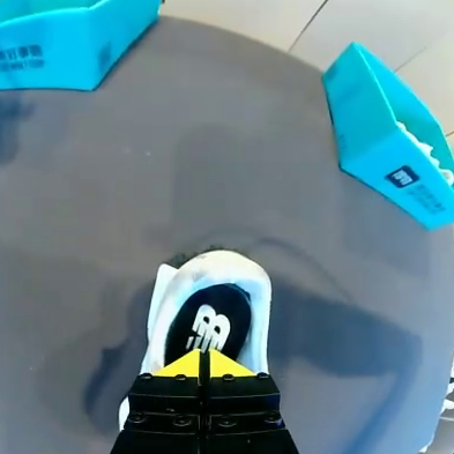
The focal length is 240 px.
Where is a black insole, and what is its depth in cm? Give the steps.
Pixel: (214, 320)
Opposite edges: (171, 326), (250, 319)
Size in pixels = √((250 − 171)² + (326 − 319)²) = 79 px
Physical size ≈ 5.4 cm
Distance from the camera = focal length × physical size / size in pixels = 240 × 5.4 / 79 = 16.4 cm
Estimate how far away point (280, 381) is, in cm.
26.0
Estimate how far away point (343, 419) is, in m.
0.28
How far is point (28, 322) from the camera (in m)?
0.20
